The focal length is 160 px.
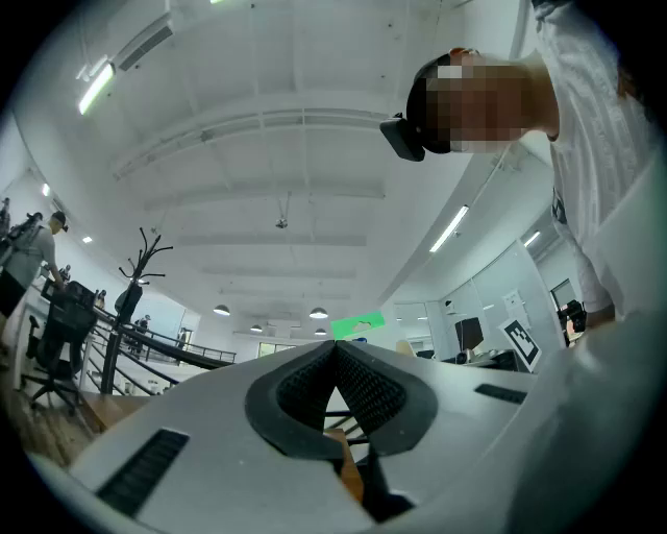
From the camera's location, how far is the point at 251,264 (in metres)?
4.82

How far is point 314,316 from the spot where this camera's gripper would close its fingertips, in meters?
5.01

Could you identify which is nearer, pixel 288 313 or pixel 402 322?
pixel 402 322

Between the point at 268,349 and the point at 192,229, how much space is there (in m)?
6.06

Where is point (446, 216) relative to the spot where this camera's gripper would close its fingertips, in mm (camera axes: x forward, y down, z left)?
(1425, -627, -1252)

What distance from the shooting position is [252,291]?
597.3 cm

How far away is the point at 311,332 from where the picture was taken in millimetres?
7292

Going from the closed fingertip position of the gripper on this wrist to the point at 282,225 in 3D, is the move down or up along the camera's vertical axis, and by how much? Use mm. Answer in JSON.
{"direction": "up", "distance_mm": 737}

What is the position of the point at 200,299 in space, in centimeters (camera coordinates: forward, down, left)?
(567.8, 146.0, 595.7)

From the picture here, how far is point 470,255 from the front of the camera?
294.6 cm

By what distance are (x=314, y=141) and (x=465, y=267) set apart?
13.614 feet

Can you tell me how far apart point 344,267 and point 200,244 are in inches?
179.68

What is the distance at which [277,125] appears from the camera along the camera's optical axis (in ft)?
5.71

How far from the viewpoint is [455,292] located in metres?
3.54

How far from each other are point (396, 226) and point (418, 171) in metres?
0.99

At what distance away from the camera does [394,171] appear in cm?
252.7

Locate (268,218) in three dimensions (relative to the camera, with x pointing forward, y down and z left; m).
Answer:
(3.463, -1.138, 1.573)

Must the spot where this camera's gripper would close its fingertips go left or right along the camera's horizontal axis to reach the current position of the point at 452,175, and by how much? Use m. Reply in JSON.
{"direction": "right", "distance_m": 1.171}

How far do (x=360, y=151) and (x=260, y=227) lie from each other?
2.87m

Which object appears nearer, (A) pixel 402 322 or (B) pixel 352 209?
(B) pixel 352 209

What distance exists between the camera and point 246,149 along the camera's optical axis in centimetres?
209.4

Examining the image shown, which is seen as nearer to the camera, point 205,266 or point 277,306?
point 205,266

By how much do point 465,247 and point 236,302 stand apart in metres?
8.49

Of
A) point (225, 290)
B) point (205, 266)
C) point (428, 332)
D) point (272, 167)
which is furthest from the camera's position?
point (225, 290)

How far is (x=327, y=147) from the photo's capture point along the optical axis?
220.6cm

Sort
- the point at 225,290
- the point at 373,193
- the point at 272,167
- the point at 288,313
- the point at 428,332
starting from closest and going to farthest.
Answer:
the point at 272,167 < the point at 373,193 < the point at 428,332 < the point at 225,290 < the point at 288,313

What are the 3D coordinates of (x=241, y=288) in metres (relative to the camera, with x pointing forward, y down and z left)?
(5.833, 0.873, 3.815)
